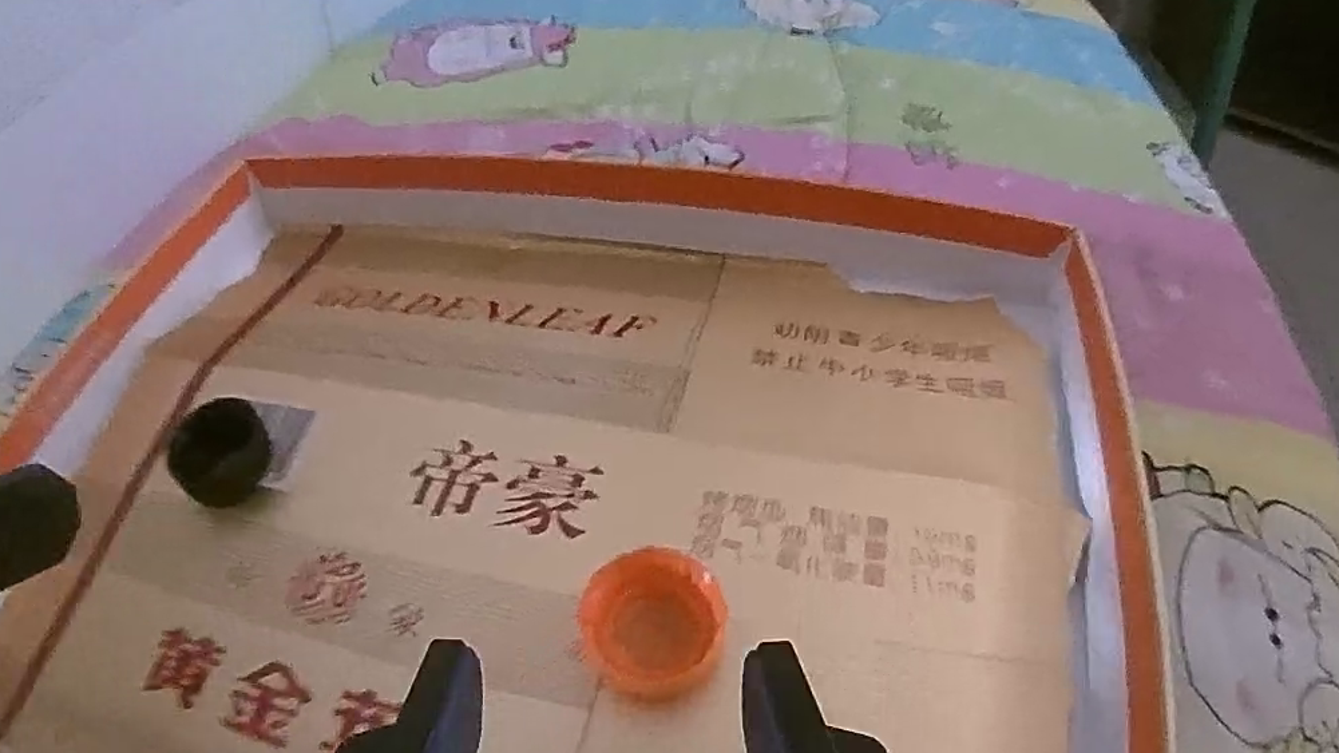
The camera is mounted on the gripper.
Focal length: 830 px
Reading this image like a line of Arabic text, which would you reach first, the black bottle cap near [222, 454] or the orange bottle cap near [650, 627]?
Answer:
The orange bottle cap
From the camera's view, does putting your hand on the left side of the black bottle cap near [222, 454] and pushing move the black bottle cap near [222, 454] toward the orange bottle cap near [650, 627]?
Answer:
Yes
